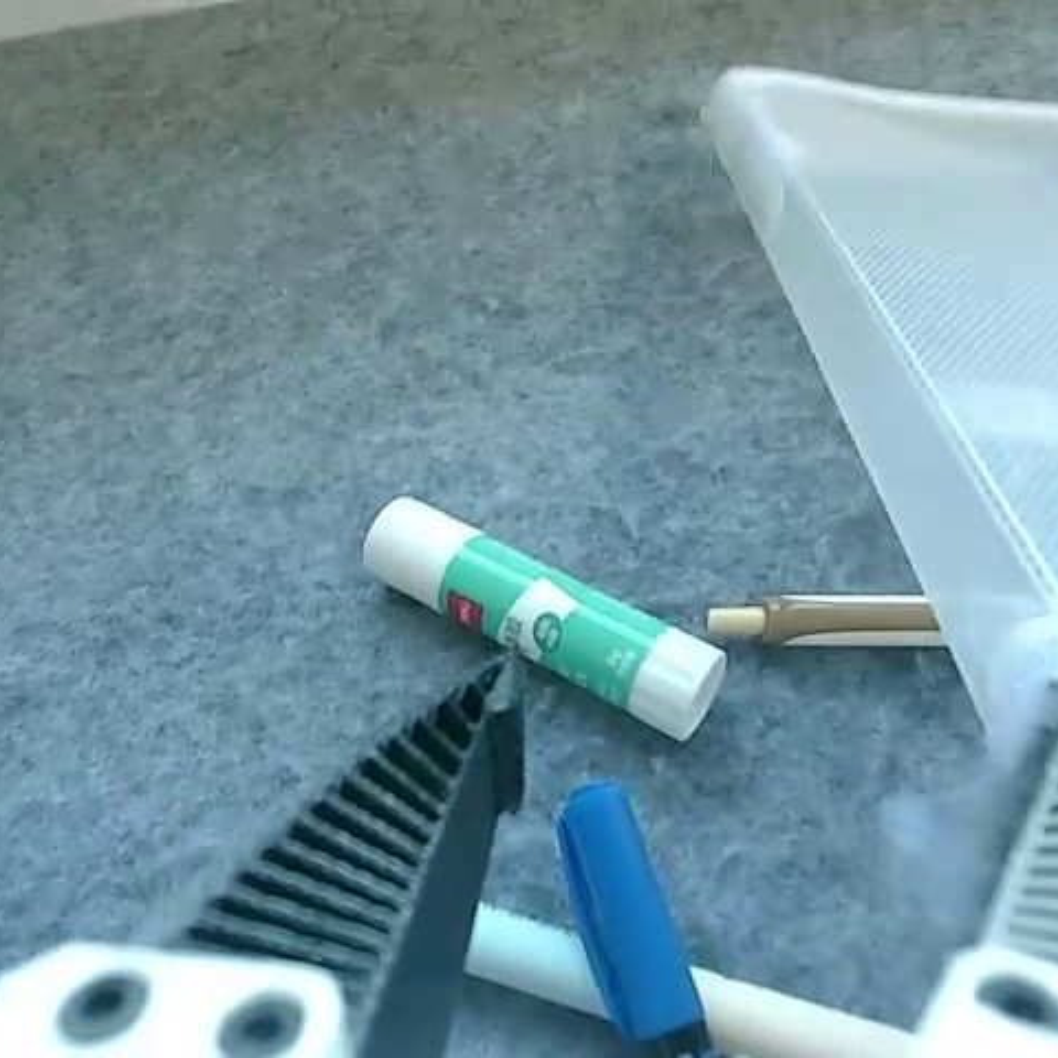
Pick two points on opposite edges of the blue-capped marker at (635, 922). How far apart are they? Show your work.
Physical size ≈ 1.5 cm
Endpoints: (583, 941), (668, 911)
Apparent size = √((668 - 583)² + (941 - 911)²) = 90 px
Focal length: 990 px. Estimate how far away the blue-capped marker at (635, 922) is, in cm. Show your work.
Depth = focal length × physical size / apparent size = 990 × 1.5 / 90 = 16.5 cm
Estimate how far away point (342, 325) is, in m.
0.288
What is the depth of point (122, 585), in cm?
24.2
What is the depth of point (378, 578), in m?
0.237
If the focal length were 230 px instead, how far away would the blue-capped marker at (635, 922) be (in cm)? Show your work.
Depth = focal length × physical size / apparent size = 230 × 1.5 / 90 = 3.8 cm
